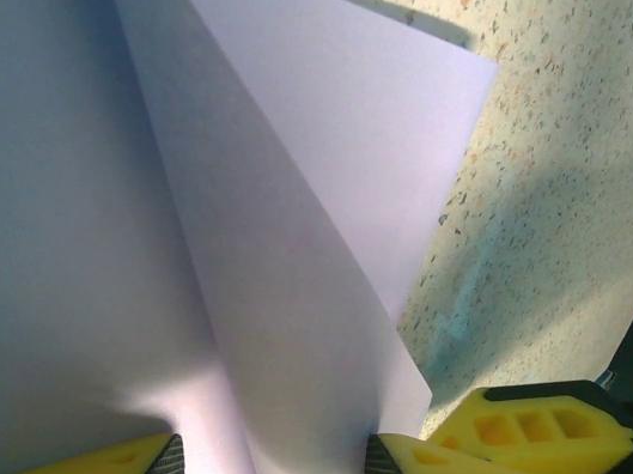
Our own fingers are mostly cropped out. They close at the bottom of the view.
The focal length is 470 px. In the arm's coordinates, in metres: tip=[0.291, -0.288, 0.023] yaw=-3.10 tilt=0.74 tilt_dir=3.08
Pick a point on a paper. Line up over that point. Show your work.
Paper: at (278, 237)
Spot straight below the gripper: (257, 441)
Offset right in the picture ≈ 0.005 m
Offset up in the picture ≈ 0.045 m
Picture right, in the arm's axes = (cos(yaw), sin(yaw)) = (cos(-3.10), sin(-3.10)) = (-0.999, -0.042)
Picture up, in the arm's axes = (-sin(yaw), cos(yaw)) = (0.042, -0.999)
Move = offset right × picture right + offset up × picture up = 0.005 × (-0.999, -0.042) + 0.045 × (0.042, -0.999) = (-0.003, -0.045) m
Target = tip + move = (0.291, -0.288) + (-0.003, -0.045) = (0.288, -0.333) m
Length of the move = √((-0.003)² + (-0.045)²) = 0.045 m
Lined up already (within 0.02 m)? 0.045 ≥ 0.02, so no
